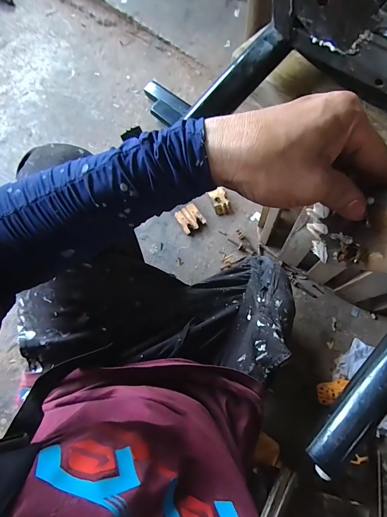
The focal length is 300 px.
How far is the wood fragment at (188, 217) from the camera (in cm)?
87.2
